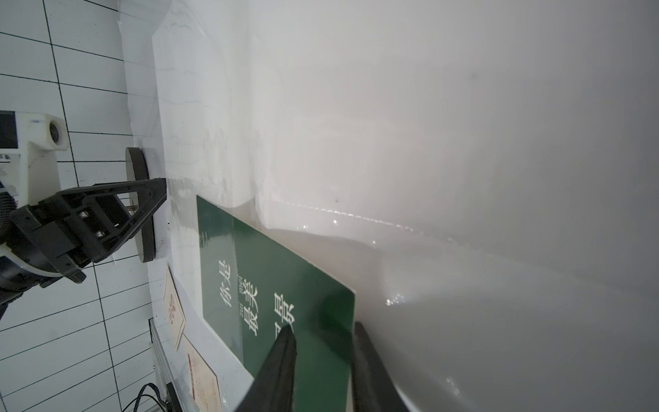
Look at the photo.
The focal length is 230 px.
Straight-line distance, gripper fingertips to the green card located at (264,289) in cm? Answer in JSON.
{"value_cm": 4.9}
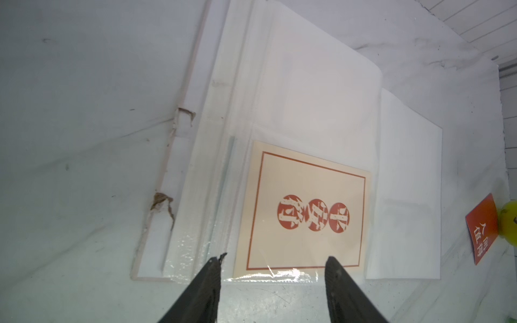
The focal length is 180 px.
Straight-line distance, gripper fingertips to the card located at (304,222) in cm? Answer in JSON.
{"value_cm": 9.6}
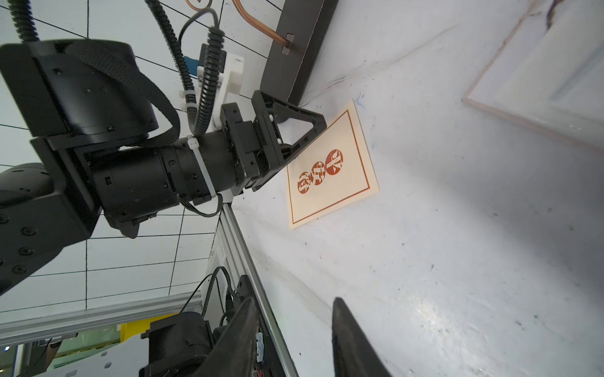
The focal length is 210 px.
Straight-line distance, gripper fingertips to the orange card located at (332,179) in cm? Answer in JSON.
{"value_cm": 16.1}
